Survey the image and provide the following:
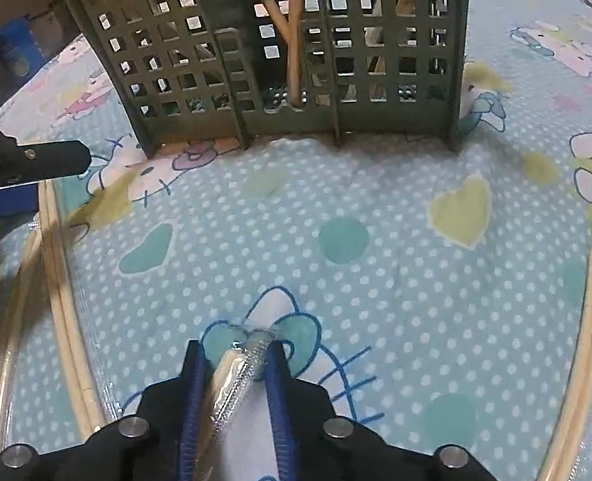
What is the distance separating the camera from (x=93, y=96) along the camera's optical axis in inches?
10.95

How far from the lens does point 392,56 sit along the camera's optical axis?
0.152m

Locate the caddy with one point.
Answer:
[275,37]

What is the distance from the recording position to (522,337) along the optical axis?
0.367 ft

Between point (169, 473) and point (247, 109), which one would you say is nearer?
point (169, 473)

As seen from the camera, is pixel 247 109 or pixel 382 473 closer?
pixel 382 473

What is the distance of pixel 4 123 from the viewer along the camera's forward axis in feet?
0.987

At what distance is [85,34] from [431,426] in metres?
0.217

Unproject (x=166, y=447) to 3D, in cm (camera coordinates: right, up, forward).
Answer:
(-2.6, -4.4, 7.0)

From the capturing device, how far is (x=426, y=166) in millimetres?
166

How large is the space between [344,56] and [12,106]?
38.7 cm

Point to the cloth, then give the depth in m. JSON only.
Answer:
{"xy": [362, 237], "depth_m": 0.146}

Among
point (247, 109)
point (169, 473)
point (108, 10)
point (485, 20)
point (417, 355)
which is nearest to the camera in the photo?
point (169, 473)

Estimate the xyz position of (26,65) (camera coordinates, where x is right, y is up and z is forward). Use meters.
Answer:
(-0.717, 0.507, 0.782)

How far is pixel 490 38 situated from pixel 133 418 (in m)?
0.343

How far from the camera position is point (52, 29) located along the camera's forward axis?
89.4 cm

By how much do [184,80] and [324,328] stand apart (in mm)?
135

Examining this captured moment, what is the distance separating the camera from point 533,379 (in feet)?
0.336

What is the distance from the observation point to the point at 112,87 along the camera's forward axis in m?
0.282
